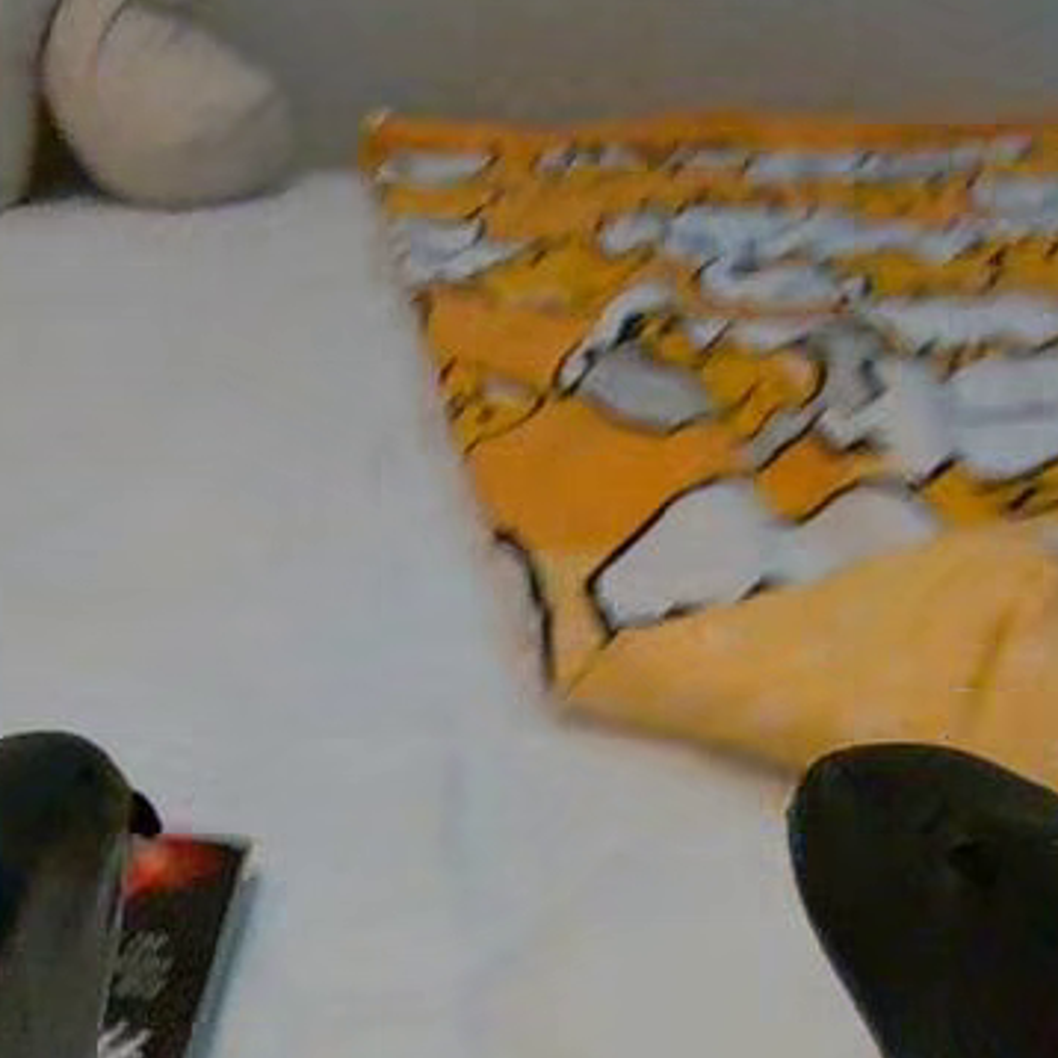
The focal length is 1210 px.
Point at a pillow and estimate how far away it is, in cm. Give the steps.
Position in the image: (166, 116)
Opposite edges: (51, 34), (264, 188)
Span in pixels = √((264 − 51)² + (188 − 34)²) = 263 px
Real span ≈ 20.8 cm
Distance from the camera = focal length × real span ÷ span in pixels = 1210 × 20.8 ÷ 263 = 95.7 cm
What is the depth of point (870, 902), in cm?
9.1
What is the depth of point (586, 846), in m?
0.321
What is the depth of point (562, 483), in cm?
48.7
